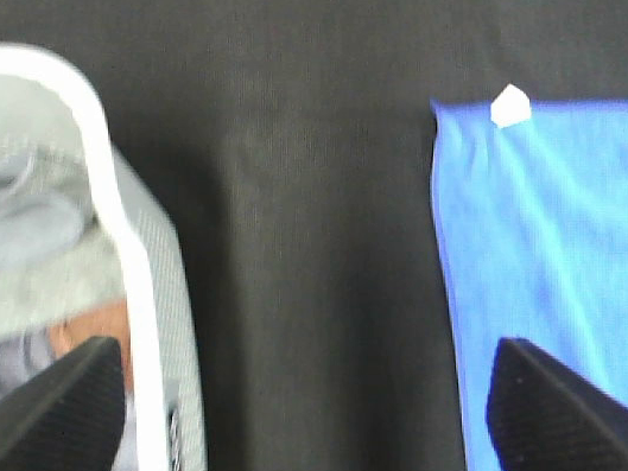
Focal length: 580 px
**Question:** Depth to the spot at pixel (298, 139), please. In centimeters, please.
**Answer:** The camera is 44.1 cm from the spot at pixel (298, 139).

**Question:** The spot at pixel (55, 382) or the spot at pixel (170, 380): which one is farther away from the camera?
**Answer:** The spot at pixel (170, 380) is more distant.

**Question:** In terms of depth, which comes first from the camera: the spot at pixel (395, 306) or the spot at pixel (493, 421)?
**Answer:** The spot at pixel (493, 421) is closer.

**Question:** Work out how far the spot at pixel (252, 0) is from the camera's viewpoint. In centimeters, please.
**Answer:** Its depth is about 46.7 cm.

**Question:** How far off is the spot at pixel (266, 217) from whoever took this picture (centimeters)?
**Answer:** Its depth is about 42.7 cm.

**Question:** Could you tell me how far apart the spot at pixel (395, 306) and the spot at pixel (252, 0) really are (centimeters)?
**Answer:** I get 26.7 cm.

